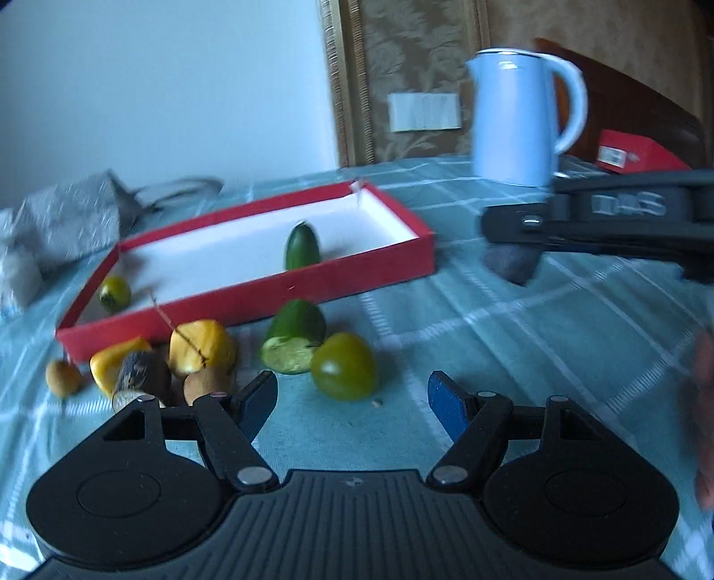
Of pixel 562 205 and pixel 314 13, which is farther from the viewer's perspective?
pixel 314 13

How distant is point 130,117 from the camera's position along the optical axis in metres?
0.552

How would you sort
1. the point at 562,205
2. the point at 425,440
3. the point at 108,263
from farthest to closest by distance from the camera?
the point at 108,263 > the point at 425,440 > the point at 562,205

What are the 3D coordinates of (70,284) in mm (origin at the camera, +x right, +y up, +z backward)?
(-383, 18, -331)

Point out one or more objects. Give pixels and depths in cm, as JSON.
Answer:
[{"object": "red tray", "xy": [313, 279], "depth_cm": 22.7}, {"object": "green tomato", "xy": [344, 366], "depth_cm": 15.7}]

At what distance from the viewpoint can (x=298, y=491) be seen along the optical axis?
5.5 cm

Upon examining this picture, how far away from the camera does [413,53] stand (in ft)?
1.941

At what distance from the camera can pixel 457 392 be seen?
0.109m

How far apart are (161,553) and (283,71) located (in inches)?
31.68

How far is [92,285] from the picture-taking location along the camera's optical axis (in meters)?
0.259

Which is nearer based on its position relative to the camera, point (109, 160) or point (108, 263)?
point (108, 263)

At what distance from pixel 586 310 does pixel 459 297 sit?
0.103 m

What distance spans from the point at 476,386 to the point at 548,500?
0.125 m

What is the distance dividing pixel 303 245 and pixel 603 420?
0.244m

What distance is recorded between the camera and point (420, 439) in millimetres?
144

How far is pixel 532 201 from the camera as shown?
406mm

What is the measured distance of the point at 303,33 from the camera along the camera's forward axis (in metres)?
0.571

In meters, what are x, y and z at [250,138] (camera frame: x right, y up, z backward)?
(-0.234, 0.362, -0.673)
